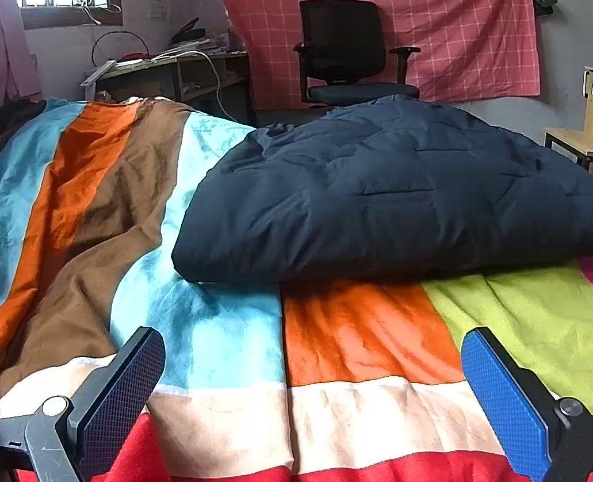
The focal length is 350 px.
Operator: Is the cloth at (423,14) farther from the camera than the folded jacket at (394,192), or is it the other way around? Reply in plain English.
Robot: Seen from the camera, of the cloth at (423,14) and the folded jacket at (394,192) the further one is the cloth.
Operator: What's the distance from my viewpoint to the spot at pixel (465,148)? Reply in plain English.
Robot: The spot at pixel (465,148) is at a depth of 37.5 cm.
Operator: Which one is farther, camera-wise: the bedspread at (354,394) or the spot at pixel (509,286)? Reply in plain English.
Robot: Checking the bedspread at (354,394) against the spot at pixel (509,286), the farther from the camera turns out to be the spot at pixel (509,286).
